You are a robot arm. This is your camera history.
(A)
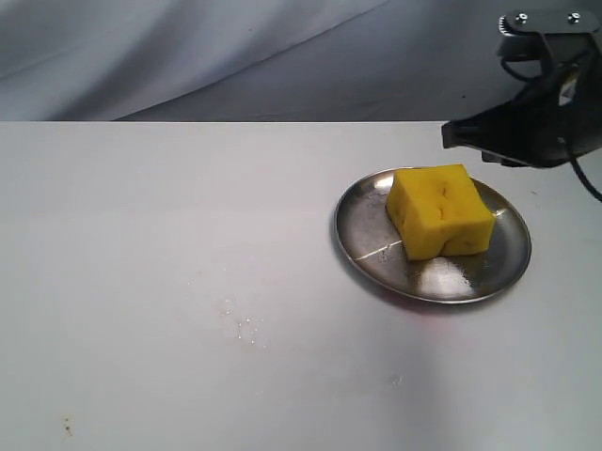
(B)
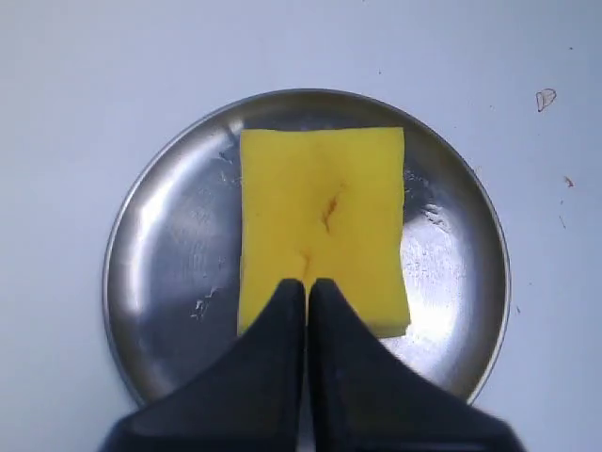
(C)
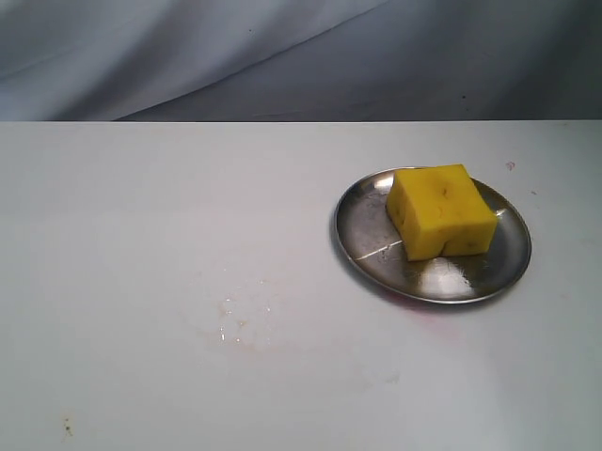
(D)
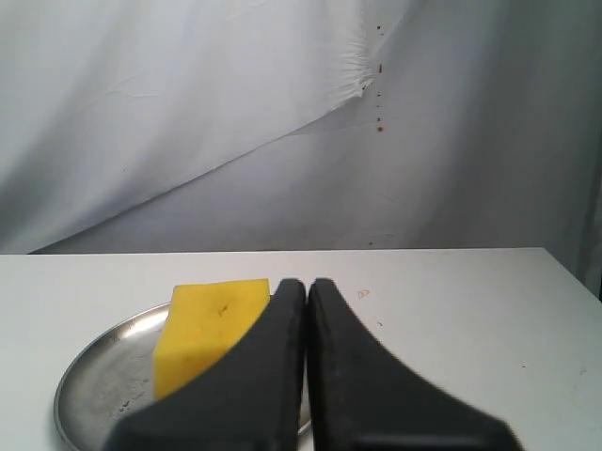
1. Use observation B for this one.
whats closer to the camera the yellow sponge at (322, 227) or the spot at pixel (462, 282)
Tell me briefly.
Pretty sure it's the yellow sponge at (322, 227).
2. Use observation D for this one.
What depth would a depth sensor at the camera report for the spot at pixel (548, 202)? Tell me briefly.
That's 91.0 cm.
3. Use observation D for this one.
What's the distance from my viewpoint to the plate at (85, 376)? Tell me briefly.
The camera is 45.1 cm from the plate at (85, 376).
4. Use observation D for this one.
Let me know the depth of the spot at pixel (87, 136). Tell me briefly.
Around 84.8 cm.
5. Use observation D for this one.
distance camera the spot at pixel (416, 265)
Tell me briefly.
I'd say 66.0 cm.
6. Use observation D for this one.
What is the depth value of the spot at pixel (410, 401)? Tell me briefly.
Close to 6.4 cm.
